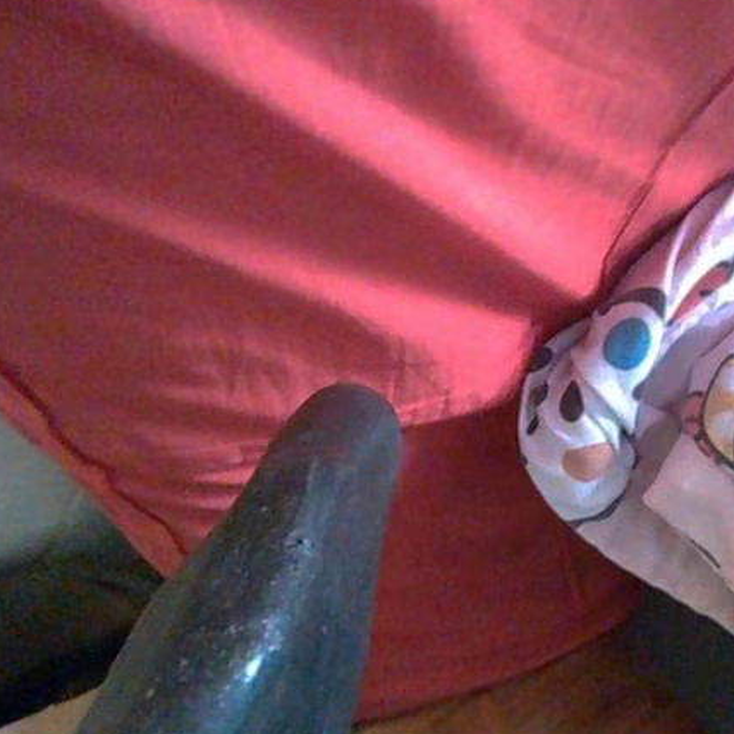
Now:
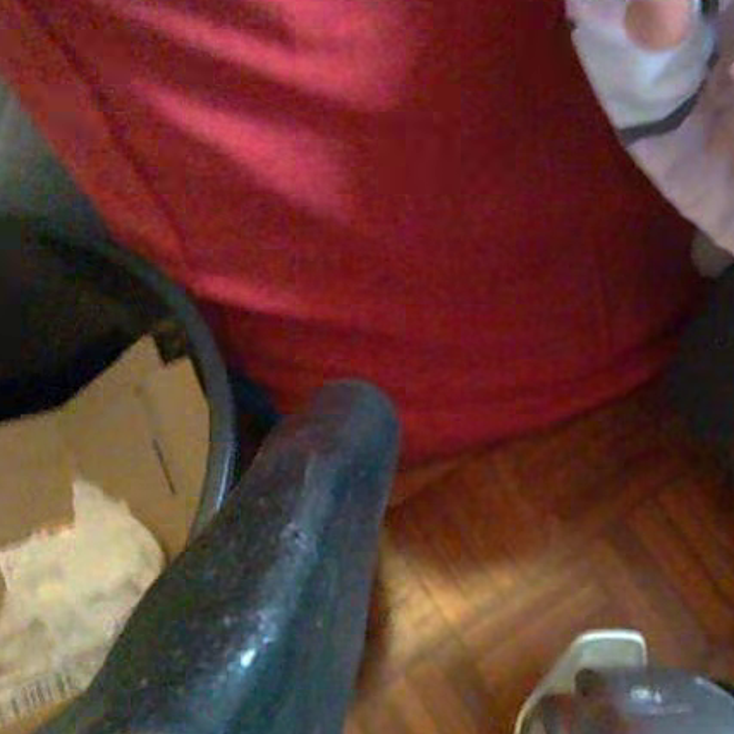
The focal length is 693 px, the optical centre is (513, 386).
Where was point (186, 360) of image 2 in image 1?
hidden
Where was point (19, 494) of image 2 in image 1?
out of view
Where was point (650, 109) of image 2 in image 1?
[587, 510]
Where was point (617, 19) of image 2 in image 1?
[558, 462]
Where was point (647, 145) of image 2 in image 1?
[588, 527]
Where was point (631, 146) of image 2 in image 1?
[576, 529]
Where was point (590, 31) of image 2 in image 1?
[538, 467]
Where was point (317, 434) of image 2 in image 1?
on the gripper
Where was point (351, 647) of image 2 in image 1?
on the gripper
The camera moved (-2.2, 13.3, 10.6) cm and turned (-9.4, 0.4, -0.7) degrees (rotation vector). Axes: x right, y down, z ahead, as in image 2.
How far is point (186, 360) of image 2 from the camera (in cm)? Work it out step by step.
Same point in image 1: hidden, so can't triangulate
Depth ≈ 40.7 cm
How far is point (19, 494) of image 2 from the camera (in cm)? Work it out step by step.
Same point in image 1: out of view, so can't triangulate
Depth ≈ 45.4 cm
